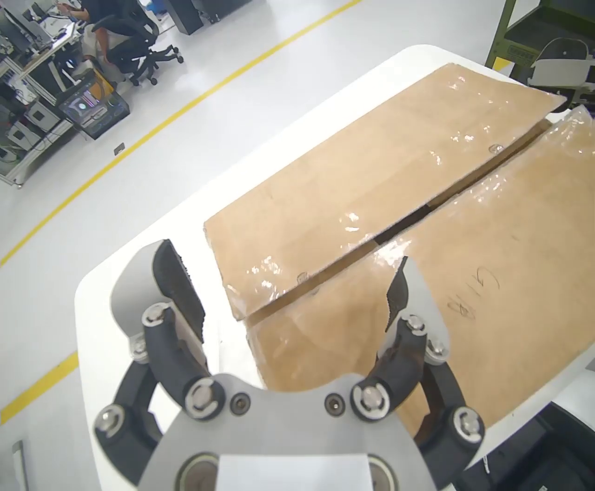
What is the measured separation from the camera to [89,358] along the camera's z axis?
402mm

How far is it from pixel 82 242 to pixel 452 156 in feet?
6.994

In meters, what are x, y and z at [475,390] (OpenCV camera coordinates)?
(0.107, 0.082, 0.119)

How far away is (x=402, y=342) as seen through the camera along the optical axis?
78 mm

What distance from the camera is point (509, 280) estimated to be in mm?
134

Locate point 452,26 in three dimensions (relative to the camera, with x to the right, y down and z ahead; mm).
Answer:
(1161, -1577, 1401)

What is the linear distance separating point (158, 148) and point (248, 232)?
197.9 cm

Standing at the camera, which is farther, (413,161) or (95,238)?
(95,238)

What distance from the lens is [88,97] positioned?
1882 millimetres

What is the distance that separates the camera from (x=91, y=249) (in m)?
1.475

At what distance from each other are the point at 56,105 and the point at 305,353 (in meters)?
3.000

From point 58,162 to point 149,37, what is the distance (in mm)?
1603

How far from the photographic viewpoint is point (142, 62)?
87.32 inches

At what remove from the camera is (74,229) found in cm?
162.6

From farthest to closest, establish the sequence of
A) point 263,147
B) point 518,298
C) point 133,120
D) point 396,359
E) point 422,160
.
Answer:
point 133,120 → point 263,147 → point 422,160 → point 518,298 → point 396,359

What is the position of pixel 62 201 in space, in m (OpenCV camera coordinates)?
(-2.025, -0.419, 1.845)

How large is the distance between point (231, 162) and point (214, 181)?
3.376 feet

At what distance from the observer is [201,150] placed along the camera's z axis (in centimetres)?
155.5

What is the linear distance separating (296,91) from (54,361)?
2.297 meters

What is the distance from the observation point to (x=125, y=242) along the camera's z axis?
1.400 meters

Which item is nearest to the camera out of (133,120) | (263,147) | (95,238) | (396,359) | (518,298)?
(396,359)

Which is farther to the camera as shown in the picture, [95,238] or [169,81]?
[169,81]
